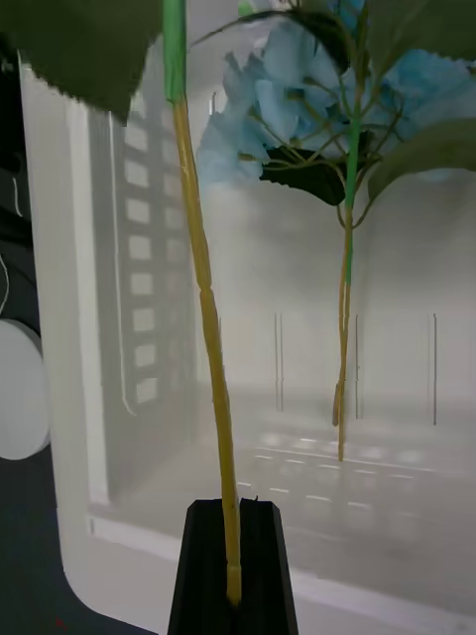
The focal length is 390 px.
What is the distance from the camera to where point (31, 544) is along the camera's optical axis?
1.664ft

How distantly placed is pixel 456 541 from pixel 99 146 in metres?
0.303

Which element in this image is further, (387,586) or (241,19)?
(241,19)

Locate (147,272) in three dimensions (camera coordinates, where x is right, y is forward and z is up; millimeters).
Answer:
(-63, 278, 32)

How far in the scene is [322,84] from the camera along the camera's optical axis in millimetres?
202

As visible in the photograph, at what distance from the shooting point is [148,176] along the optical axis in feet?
0.905

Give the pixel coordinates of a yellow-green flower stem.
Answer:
(204, 298)

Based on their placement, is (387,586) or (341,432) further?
(341,432)

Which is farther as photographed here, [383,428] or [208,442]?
[208,442]

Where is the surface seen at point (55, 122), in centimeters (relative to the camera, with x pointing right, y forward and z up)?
(-18.2, 38.8, 19.7)

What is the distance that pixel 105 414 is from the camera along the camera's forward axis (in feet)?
0.816

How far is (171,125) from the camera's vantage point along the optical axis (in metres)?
0.296

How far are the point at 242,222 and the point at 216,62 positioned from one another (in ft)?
0.417

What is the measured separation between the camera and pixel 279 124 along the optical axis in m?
0.212

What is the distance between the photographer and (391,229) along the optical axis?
0.870 ft

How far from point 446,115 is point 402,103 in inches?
0.96

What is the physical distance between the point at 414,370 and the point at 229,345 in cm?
13.8

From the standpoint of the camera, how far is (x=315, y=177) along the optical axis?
23.4 cm
